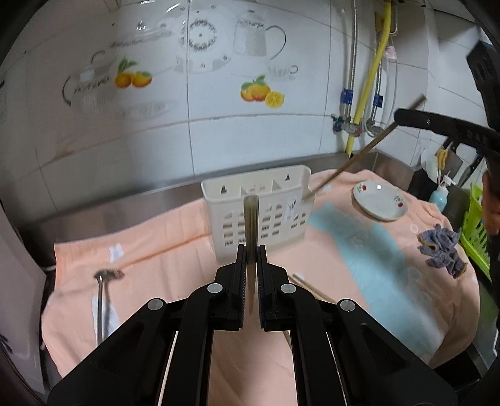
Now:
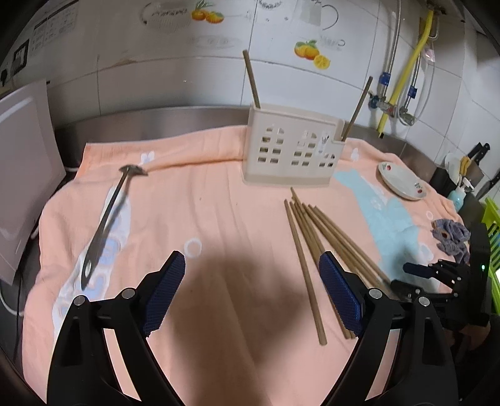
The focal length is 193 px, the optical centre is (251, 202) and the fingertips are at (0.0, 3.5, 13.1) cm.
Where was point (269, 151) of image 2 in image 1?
[234, 235]
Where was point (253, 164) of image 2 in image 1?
[221, 248]
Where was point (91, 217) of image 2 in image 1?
[87, 330]
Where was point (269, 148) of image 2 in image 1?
[233, 232]
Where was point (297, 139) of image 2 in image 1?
[261, 217]
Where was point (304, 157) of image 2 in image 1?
[273, 228]
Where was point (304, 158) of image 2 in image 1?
[273, 229]
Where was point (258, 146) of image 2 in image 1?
[221, 233]
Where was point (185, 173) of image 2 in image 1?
[157, 264]
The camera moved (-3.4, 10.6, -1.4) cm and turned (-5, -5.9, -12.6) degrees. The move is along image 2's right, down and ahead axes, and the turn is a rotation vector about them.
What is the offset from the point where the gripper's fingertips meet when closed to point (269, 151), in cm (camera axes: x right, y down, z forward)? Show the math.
In image 1: (234, 235)
Lens distortion: small
Without the rotation = (234, 235) rotated by (5, 5.9, 12.6) degrees = (249, 216)
Parallax in y = 216 - 151 = 65 px
Pixels from centre = 216 - 202 = 14 px
Depth = (focal length · move down - pixels from centre · move ahead) / parallax = (193 · 10.6 - 14 · (-1.4)) / 65 = (2045.8 - (-19.6)) / 65 = 2065.4 / 65 = 31.8 cm
Right of the camera = (x - centre x) · depth / focal length = (269 - 251) · 31.8 / 193 = 3.0 cm
Down from the camera = (y - centre y) · depth / focal length = (151 - 202) · 31.8 / 193 = -8.4 cm
From the fingertips = (right, down, depth) - fingertips = (3.0, -8.4, 31.8) - (0.0, 3.5, 13.1) = (3.0, -11.9, 18.7) cm
Between the fingers? no
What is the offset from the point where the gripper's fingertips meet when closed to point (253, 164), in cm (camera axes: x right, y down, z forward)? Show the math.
In image 1: (221, 248)
Lens distortion: small
Without the rotation = (221, 248) rotated by (5, 5.9, 12.6) degrees = (234, 225)
Parallax in y = 225 - 164 = 61 px
Pixels from centre = 225 - 202 = 23 px
Depth = (focal length · move down - pixels from centre · move ahead) / parallax = (193 · 10.6 - 23 · (-1.4)) / 61 = (2045.8 - (-32.2)) / 61 = 2078 / 61 = 34.1 cm
Right of the camera = (x - centre x) · depth / focal length = (253 - 251) · 34.1 / 193 = 0.4 cm
Down from the camera = (y - centre y) · depth / focal length = (164 - 202) · 34.1 / 193 = -6.7 cm
From the fingertips = (right, down, depth) - fingertips = (0.4, -6.7, 34.1) - (0.0, 3.5, 13.1) = (0.4, -10.2, 21.0) cm
Between the fingers? no
